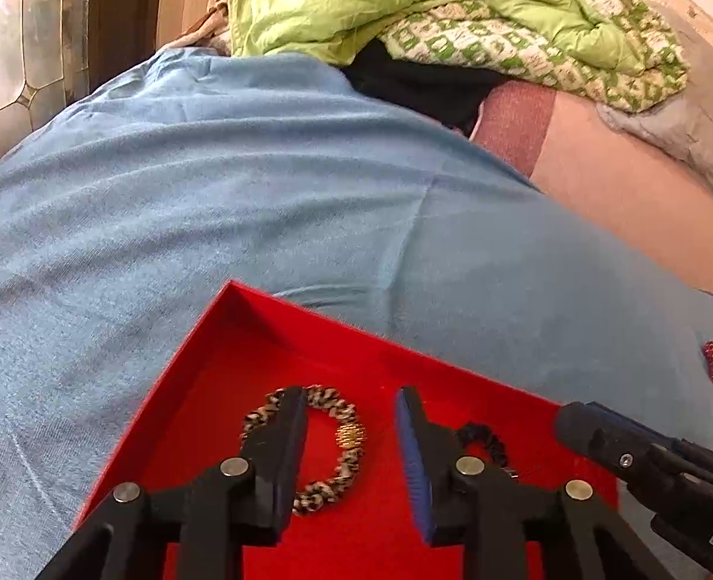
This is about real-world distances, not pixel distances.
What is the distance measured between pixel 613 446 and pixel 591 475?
0.296 ft

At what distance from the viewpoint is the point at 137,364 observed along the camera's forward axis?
0.159 metres

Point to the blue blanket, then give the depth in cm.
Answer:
(179, 203), 24.3 cm

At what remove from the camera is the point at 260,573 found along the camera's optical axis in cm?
11.0

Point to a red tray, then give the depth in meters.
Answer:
(297, 322), 0.174 meters

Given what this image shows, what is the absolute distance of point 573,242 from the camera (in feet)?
1.337

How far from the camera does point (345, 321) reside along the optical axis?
22.0cm

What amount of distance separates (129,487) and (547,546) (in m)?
0.097

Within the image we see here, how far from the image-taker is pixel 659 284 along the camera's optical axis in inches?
16.59

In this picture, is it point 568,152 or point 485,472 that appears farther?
point 568,152

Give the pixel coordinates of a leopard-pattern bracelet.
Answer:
(339, 411)

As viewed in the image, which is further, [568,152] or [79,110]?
[568,152]

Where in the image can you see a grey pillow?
(712,144)

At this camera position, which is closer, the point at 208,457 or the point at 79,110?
the point at 208,457

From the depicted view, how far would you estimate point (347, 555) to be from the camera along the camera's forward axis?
0.124 metres

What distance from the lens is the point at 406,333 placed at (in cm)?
22.7

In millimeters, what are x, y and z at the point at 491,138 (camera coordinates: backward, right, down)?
(-540, 223, -253)

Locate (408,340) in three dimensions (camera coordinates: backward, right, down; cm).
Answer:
(-22.4, 3.2, 3.1)

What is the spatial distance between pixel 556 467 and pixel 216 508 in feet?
0.658

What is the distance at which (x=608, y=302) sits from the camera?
0.335 metres

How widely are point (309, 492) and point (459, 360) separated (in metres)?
0.130

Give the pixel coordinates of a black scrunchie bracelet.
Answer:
(487, 437)
